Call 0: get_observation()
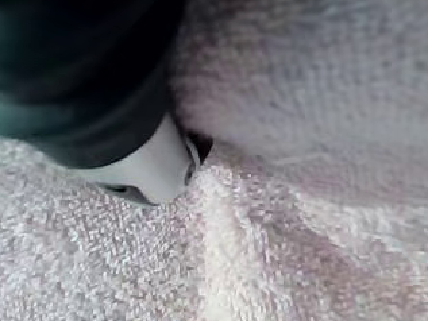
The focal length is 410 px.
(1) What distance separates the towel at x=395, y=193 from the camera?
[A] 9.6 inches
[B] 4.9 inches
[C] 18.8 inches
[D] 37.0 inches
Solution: B
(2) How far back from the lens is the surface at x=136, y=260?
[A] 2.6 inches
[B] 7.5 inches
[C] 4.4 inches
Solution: C
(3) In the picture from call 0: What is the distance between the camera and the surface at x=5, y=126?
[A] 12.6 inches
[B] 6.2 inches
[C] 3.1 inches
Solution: C
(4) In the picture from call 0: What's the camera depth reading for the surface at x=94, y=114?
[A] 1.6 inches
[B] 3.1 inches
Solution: B
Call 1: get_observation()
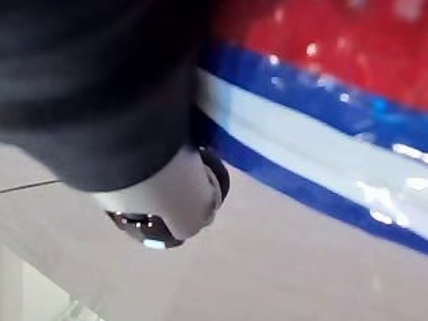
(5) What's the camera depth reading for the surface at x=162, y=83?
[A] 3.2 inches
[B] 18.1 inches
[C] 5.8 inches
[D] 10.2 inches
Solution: A
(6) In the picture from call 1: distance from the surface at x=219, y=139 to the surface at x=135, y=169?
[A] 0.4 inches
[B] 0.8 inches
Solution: B
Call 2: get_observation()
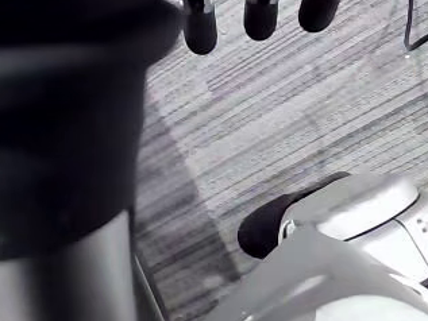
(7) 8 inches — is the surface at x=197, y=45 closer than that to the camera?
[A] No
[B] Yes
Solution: B
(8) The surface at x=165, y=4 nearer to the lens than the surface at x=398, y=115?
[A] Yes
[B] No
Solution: A
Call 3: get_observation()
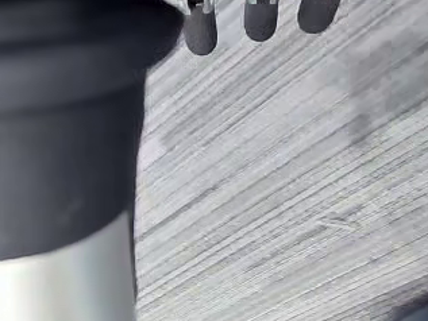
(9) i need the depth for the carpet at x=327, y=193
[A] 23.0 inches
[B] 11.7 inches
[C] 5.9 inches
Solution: A
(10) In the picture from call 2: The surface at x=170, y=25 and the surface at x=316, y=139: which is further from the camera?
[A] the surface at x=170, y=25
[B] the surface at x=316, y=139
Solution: B
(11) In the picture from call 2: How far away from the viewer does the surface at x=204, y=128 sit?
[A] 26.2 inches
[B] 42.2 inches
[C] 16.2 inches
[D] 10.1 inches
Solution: A
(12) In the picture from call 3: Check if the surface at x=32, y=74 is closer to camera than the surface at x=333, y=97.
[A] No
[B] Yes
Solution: B
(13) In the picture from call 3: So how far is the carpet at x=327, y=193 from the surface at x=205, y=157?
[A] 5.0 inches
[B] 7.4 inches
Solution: B
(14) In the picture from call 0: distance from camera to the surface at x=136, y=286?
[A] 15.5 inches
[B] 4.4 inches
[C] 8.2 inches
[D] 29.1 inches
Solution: B
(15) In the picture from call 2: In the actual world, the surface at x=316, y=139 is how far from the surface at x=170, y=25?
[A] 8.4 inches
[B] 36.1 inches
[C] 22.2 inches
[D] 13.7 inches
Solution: C
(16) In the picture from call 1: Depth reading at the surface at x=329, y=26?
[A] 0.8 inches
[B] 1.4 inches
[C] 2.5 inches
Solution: C
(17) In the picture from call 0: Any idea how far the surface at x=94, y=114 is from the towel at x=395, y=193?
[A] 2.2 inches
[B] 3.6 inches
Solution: B
